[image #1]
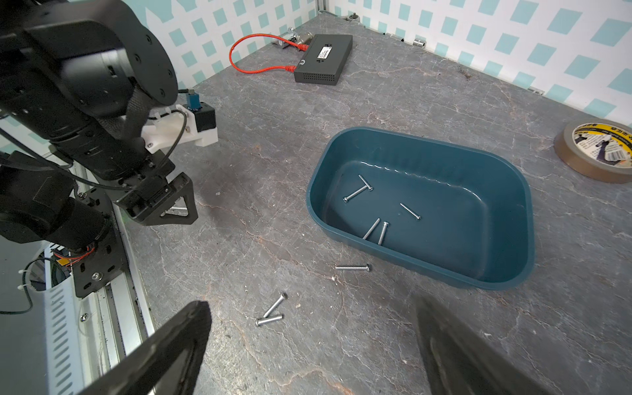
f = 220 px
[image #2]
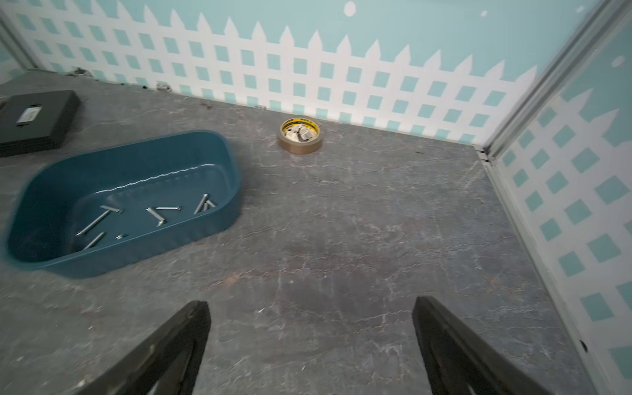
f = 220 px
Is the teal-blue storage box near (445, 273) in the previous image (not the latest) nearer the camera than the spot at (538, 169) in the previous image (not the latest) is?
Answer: yes
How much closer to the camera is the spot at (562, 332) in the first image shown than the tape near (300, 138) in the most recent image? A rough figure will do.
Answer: 21 cm
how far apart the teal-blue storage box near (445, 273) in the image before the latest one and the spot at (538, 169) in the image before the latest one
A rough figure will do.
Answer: 27 cm
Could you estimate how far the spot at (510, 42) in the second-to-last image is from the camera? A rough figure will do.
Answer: 43 cm
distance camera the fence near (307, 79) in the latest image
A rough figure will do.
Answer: 50 cm
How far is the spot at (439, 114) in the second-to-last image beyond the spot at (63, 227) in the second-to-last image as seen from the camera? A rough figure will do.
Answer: 11 cm
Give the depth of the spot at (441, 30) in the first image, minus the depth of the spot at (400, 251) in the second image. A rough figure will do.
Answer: 18 cm
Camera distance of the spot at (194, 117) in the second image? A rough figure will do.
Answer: 49 cm
